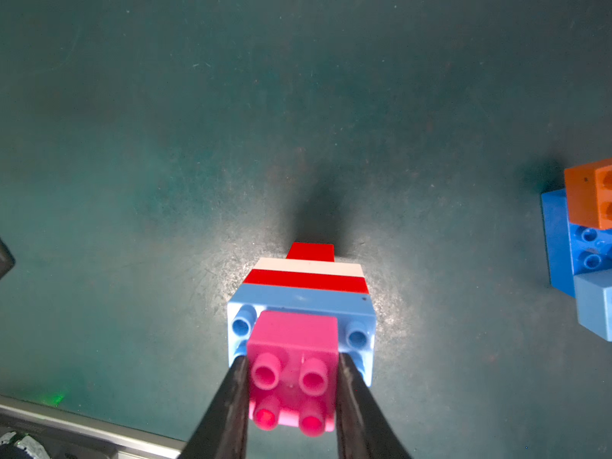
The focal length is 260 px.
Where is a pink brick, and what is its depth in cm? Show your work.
Position in the image: (293, 341)
Edges: (250, 371), (336, 376)
Apparent size = √((336 − 250)² + (376 − 371)²) = 86 px
Real size ≈ 2.7 cm
Distance from the camera = focal length × real size / apparent size = 260 × 2.7 / 86 = 8.2 cm
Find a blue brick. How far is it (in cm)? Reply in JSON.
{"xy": [584, 249], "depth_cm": 15.9}
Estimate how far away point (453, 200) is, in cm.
18.3
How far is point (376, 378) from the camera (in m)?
0.217
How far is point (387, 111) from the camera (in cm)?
17.9
